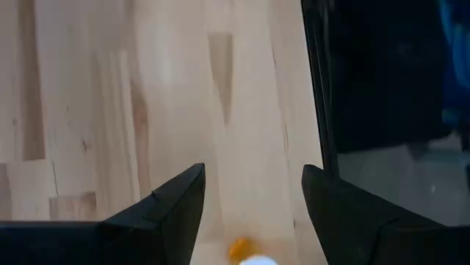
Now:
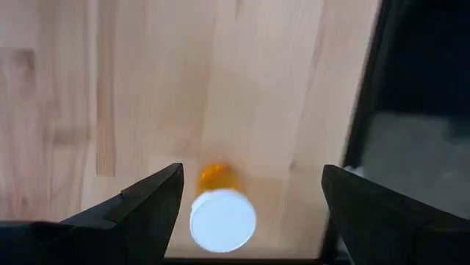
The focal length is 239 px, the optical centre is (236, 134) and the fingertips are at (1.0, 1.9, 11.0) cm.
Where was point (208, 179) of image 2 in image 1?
[236, 253]
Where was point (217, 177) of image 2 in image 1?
[242, 249]
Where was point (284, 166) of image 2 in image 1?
[289, 225]
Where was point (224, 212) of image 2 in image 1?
out of view
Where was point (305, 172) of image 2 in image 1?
[303, 226]
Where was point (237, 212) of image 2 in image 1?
out of view
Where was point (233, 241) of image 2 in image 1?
out of view
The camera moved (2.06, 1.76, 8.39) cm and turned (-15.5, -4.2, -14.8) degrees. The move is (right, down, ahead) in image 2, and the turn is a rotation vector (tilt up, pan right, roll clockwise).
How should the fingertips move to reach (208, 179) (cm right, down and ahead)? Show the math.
Match in image 1: (236, 253)
Lens distortion: small
With the camera's turn undone = (236, 253) rotated by (15.5, 4.2, 14.8) degrees = (233, 179)
Parallax in x = 233 − 208 = 25 px
Pixels from centre = 233 − 236 = -3 px
Depth = (focal length × move right − pixels from centre × move ahead) ÷ parallax = (239 × 2.06 − (-3) × 8.39) ÷ 25 = (492.34 − (-25.17)) ÷ 25 = 517.51 ÷ 25 = 20.7 cm
Right of the camera = (x − centre x) × depth ÷ focal length = (208 − 236) × 20.7 ÷ 239 = -2.4 cm
Down from the camera = (y − centre y) × depth ÷ focal length = (179 − 134) × 20.7 ÷ 239 = 3.9 cm
From the fingertips = (right, down, depth) − fingertips = (-2.4, 3.9, 20.7) − (1.0, 1.9, 11.0) = (-3.4, 2.0, 9.7) cm
Between the fingers? no
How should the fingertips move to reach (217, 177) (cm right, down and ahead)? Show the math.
Match in image 1: (242, 249)
Lens distortion: small
With the camera's turn undone = (242, 249) rotated by (15.5, 4.2, 14.8) degrees = (239, 178)
Parallax in x = 239 − 217 = 22 px
Pixels from centre = 239 − 236 = 3 px
Depth = (focal length × move right − pixels from centre × move ahead) ÷ parallax = (239 × 2.06 − 3 × 8.39) ÷ 22 = (492.34 − 25.17) ÷ 22 = 467.17 ÷ 22 = 21.2 cm
Right of the camera ≈ -1.8 cm
Down from the camera ≈ 3.7 cm
From the fingertips = (right, down, depth) − fingertips = (-1.8, 3.7, 21.2) − (1.0, 1.9, 11.0) = (-2.8, 1.8, 10.2) cm
Between the fingers? no
